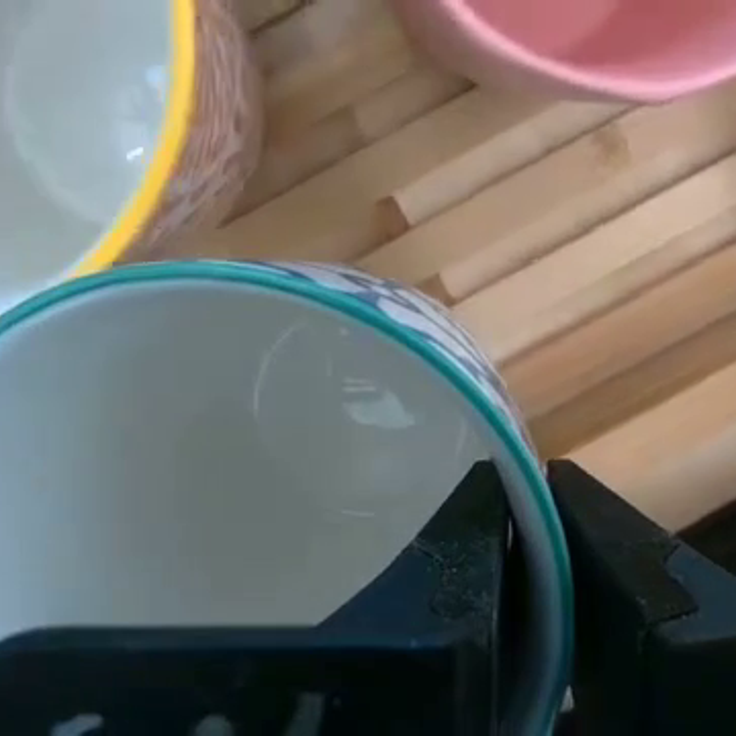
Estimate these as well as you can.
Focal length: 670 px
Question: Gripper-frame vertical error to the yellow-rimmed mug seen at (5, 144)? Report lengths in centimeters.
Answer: up 5.1 centimeters

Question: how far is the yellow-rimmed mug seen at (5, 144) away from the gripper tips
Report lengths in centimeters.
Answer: 16.9 centimeters

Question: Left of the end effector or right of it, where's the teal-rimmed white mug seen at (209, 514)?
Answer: left

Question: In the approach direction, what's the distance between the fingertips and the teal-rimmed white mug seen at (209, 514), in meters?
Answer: 0.014 meters

